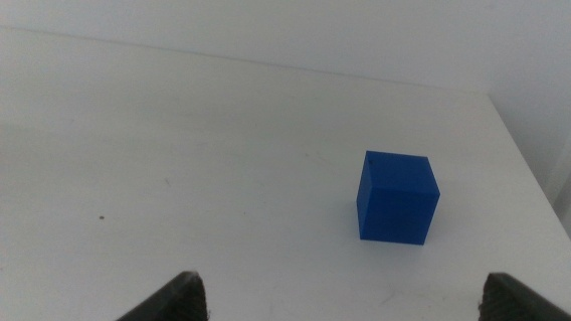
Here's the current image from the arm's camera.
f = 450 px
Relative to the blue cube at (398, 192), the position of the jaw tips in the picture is lower.
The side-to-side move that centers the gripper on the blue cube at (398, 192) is 0.05m right.
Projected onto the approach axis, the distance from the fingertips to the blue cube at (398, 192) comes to 0.21m.
